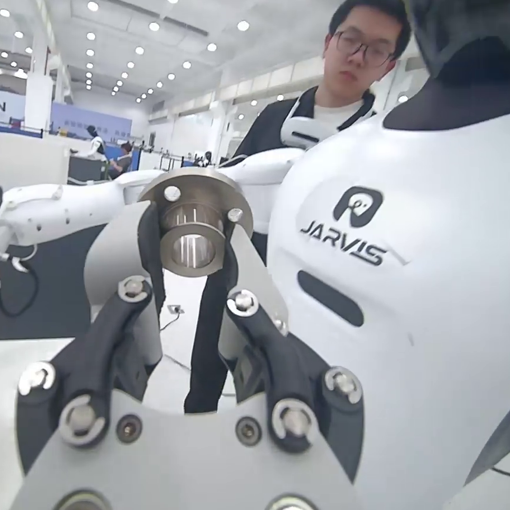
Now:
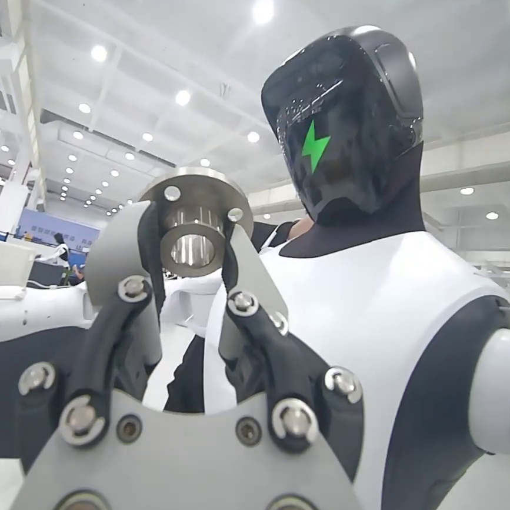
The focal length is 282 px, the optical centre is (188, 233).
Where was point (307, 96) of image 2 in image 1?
out of view
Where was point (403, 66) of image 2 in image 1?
out of view
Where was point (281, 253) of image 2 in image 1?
[386, 122]
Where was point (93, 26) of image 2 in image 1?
out of view
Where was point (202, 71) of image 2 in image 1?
out of view
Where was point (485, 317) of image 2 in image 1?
out of view
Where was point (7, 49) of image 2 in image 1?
out of view
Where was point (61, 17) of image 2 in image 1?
out of view
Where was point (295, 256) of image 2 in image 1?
[406, 128]
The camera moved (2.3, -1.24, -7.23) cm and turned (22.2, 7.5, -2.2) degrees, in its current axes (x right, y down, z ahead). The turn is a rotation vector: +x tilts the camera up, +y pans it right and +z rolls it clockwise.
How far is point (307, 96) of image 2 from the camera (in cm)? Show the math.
Same point in image 1: out of view, so can't triangulate
Depth by eye ≈ 33.5 cm
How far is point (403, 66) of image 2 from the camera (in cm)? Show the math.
Same point in image 1: out of view, so can't triangulate
Depth by eye ≈ 29.9 cm
